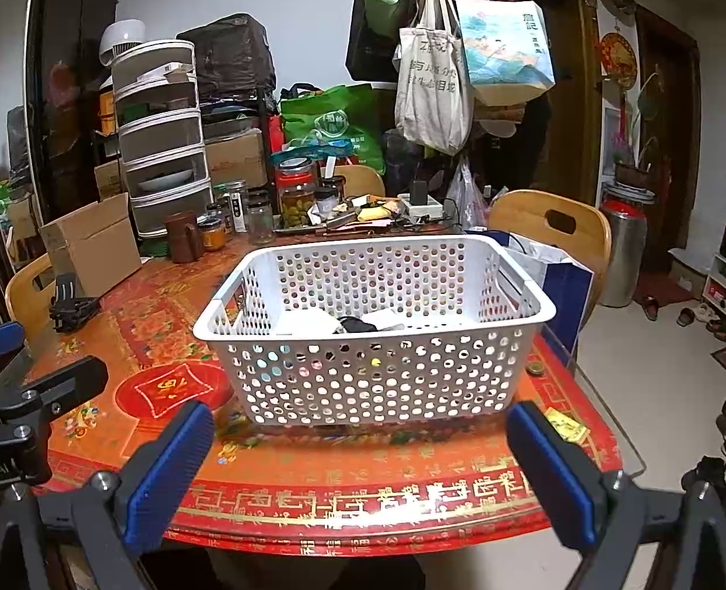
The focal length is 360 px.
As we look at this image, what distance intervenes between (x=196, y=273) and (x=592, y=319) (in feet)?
6.982

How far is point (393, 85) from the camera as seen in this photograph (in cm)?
133.2

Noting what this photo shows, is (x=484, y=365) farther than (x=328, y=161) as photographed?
No

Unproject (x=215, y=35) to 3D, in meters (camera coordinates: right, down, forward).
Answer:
(-0.615, -1.092, 1.117)

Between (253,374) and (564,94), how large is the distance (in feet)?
8.519

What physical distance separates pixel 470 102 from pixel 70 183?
1.833 m

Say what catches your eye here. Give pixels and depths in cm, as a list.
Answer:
- table (364, 499): 29.7 cm

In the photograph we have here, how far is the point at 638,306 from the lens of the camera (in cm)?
193.6

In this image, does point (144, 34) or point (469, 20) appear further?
point (144, 34)

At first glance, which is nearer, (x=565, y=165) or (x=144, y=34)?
(x=144, y=34)

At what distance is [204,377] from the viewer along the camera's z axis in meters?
0.468

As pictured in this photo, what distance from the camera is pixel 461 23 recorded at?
2.793 feet

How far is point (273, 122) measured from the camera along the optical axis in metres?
1.464

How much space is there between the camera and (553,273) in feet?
2.440

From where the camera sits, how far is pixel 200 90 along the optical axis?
47.71 inches

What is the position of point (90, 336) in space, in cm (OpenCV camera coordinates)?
(-57.3, 8.6, 59.1)

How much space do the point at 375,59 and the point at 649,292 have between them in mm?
2446

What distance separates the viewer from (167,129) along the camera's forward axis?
0.844 meters
